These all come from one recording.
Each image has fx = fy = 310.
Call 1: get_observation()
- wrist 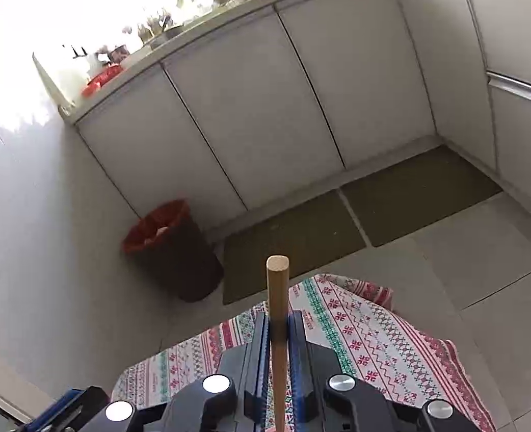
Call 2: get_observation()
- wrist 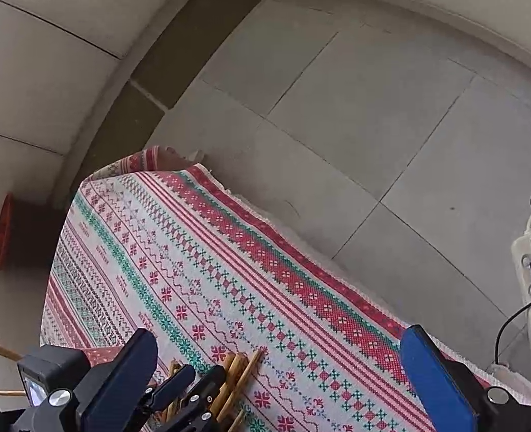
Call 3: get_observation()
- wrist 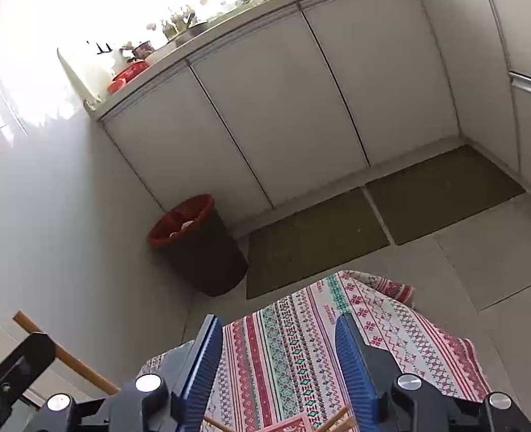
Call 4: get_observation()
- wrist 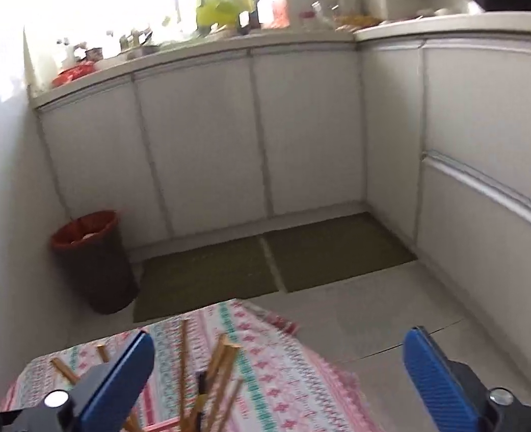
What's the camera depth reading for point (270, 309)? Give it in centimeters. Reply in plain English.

Along the camera's viewing axis, point (270, 309) is 90.2 cm out.

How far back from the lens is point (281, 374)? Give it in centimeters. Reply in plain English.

Point (281, 374) has a depth from the camera of 40.9 cm.

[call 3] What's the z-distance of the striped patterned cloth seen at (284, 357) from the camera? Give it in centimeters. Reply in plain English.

Seen from the camera, the striped patterned cloth seen at (284, 357) lies at a depth of 44.3 cm.

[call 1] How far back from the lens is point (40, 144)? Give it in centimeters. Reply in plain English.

The picture puts point (40, 144) at a depth of 77.1 cm.

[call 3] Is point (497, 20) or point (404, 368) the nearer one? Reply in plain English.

Of point (497, 20) and point (404, 368), the camera is closer to point (404, 368).

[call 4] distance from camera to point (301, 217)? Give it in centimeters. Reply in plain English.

The distance from the camera to point (301, 217) is 127.5 cm.

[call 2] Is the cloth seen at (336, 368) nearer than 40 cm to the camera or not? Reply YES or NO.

YES

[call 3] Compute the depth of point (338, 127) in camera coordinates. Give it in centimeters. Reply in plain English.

The camera depth at point (338, 127) is 104.4 cm.

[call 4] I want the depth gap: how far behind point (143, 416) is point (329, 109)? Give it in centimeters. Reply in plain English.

The range offset of point (329, 109) beyond point (143, 416) is 73.5 cm.

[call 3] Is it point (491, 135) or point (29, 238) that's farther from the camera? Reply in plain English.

Of point (491, 135) and point (29, 238), the one farther from the camera is point (491, 135).

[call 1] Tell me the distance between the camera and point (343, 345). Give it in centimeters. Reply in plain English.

Point (343, 345) appears at a camera distance of 40.5 cm.

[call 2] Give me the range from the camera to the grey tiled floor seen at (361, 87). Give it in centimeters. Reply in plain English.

Seen from the camera, the grey tiled floor seen at (361, 87) lies at a depth of 51.9 cm.

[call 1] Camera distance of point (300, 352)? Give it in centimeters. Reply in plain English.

Point (300, 352) sits 9.1 cm from the camera.

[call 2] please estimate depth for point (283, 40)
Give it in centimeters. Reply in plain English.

The z-distance from the camera to point (283, 40) is 64.6 cm.

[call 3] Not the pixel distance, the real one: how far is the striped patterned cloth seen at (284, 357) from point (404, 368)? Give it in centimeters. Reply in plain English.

The direct distance between the striped patterned cloth seen at (284, 357) and point (404, 368) works out to 18.4 cm.

